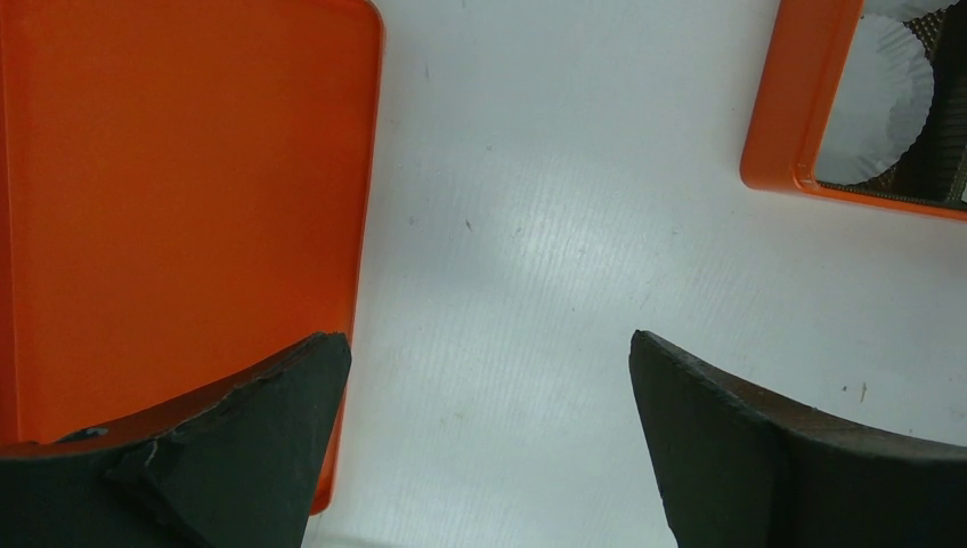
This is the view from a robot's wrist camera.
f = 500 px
<question>If this photo were printed on thin paper and viewed from the front, which side would the orange box at column 814, row 31 be on, right or left?</question>
<answer>Right.</answer>
<question>Suppose the orange lid at column 189, row 107 gets flicked horizontally so it crosses the whole picture before leaving. Does it go left or right?</question>
<answer>Right.</answer>
